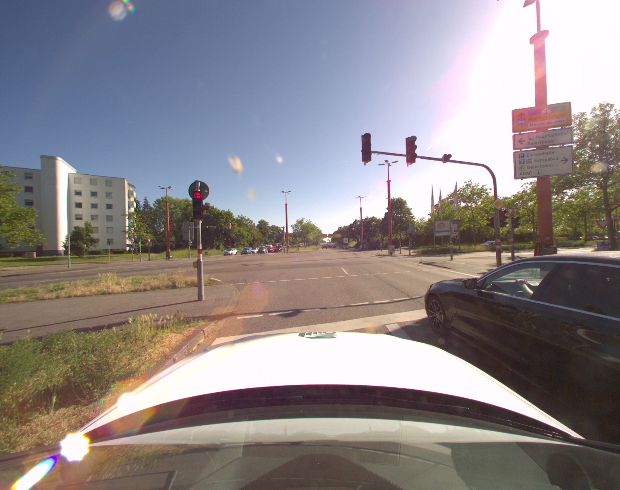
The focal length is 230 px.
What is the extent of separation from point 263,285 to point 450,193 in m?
39.1

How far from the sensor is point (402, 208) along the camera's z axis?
64.1 metres

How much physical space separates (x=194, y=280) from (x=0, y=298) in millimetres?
5765

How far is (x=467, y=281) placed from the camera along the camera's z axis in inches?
127

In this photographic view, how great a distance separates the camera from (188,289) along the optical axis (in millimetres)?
8816

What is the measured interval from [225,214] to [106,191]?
26.9 metres

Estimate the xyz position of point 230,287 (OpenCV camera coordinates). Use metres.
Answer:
(-3.28, 1.68, 9.05)

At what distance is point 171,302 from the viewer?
666 centimetres

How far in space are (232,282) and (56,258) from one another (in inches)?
2125

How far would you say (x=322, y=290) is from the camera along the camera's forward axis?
813 cm

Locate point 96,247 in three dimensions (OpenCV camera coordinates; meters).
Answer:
(-50.90, 0.78, 54.17)

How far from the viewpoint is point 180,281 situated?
31.3ft

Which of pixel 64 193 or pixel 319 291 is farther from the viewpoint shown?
pixel 64 193

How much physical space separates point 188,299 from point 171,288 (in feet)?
8.89

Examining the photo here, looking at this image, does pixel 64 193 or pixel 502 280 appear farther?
pixel 64 193

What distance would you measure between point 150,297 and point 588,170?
39377 millimetres

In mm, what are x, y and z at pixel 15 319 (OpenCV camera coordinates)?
(-7112, 1788, 5526)

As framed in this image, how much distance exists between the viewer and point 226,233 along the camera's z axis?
6579 cm

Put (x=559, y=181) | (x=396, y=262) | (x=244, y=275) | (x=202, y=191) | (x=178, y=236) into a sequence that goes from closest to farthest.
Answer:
(x=202, y=191) < (x=244, y=275) < (x=396, y=262) < (x=559, y=181) < (x=178, y=236)

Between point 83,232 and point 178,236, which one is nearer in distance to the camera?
point 83,232

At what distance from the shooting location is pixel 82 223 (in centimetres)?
5303

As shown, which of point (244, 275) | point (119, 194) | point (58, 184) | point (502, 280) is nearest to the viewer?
point (502, 280)

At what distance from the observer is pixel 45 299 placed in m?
7.80
